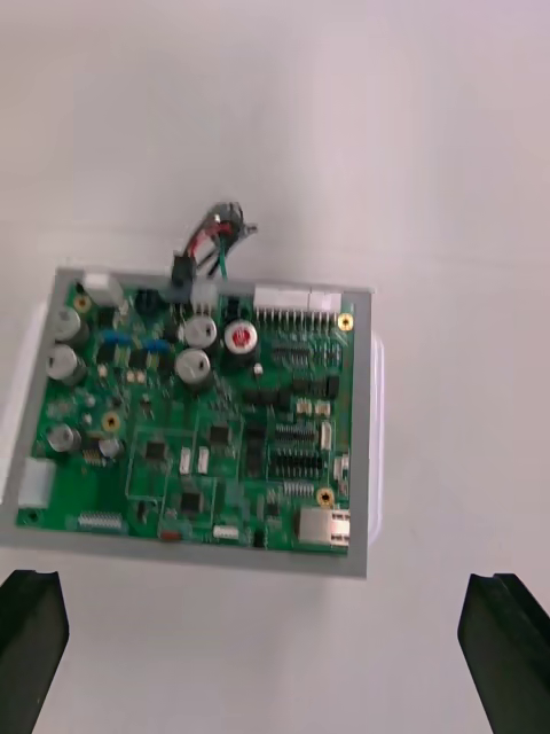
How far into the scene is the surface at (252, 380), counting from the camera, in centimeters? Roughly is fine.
Roughly 26 cm.
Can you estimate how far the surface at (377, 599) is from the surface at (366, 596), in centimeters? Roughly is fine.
The distance is about 1 cm.
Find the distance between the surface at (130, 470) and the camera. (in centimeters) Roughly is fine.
The camera is 24 cm from the surface at (130, 470).
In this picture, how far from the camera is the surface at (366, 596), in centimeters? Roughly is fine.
That's 35 cm.
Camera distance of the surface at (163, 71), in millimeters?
Estimated at 526 mm.
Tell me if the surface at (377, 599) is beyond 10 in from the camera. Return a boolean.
true
